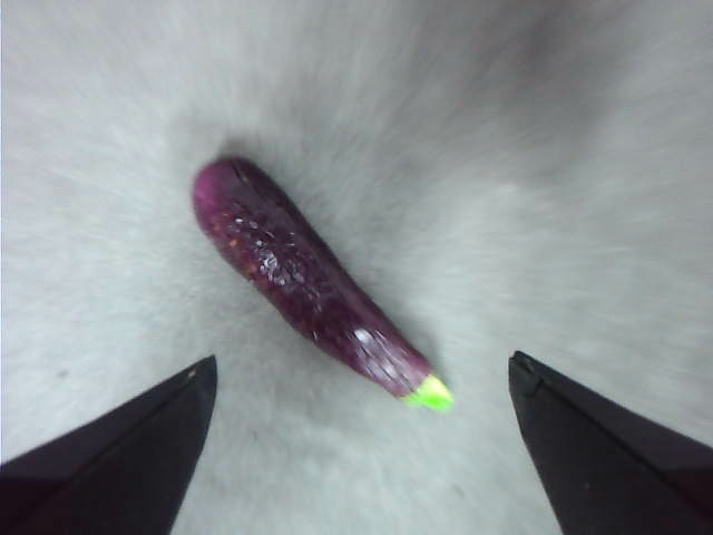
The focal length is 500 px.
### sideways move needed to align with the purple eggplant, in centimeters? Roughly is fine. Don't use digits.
Three centimetres left.

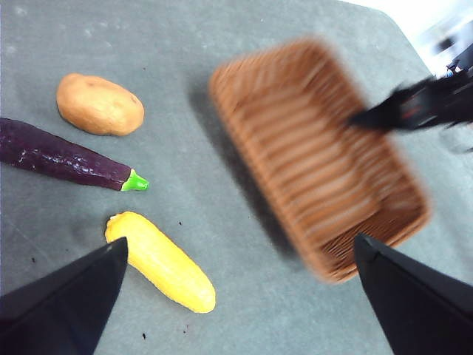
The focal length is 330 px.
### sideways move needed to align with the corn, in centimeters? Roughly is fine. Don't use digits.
Eight centimetres left.

